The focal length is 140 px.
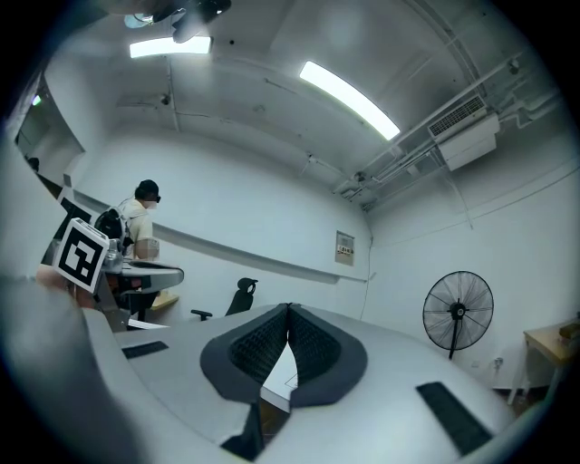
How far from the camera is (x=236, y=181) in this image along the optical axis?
188.1 centimetres

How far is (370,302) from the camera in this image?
2.188 m

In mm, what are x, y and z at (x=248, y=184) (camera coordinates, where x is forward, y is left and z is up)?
(1950, 603, 739)

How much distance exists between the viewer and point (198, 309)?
4.527 ft

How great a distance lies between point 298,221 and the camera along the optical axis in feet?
6.935

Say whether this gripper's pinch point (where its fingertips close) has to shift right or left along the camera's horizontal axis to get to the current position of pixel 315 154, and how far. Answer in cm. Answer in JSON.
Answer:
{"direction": "right", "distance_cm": 44.4}

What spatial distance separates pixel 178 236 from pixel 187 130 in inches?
74.50

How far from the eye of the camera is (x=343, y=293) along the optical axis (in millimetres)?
2164

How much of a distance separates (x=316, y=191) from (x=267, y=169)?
3.164ft

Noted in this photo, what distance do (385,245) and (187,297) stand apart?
329.3 centimetres

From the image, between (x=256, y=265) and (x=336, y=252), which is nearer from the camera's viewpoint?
(x=256, y=265)

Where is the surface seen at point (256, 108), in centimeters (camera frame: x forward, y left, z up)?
(157.4, 48.4, 185.3)

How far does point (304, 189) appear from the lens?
233.0 cm

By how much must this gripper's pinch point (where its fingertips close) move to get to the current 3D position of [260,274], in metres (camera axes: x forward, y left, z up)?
(1.692, 0.378, -0.504)

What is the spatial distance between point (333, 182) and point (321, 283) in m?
1.881

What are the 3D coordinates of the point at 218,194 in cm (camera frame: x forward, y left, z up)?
(173.6, 96.9, 54.1)

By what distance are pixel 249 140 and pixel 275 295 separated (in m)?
2.438

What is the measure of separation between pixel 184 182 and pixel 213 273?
4.336 ft

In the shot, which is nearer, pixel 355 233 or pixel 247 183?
pixel 247 183

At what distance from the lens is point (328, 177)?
241.5 cm

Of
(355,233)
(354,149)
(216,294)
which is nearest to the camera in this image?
(216,294)

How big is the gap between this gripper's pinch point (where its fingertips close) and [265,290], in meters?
1.839

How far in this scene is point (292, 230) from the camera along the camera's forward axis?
202.9 cm

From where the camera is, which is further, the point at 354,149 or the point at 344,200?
the point at 344,200

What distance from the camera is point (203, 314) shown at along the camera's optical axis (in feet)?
4.312

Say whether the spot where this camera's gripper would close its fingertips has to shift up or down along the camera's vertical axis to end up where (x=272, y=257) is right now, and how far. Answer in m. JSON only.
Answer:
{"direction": "down", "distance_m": 0.277}

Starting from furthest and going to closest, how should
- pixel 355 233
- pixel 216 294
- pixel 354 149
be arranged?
pixel 355 233, pixel 354 149, pixel 216 294
